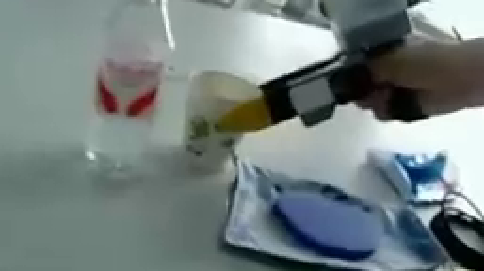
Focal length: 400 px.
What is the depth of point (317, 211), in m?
0.346
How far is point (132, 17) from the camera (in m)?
0.279
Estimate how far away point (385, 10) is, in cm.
29.1
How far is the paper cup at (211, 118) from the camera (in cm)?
38.3
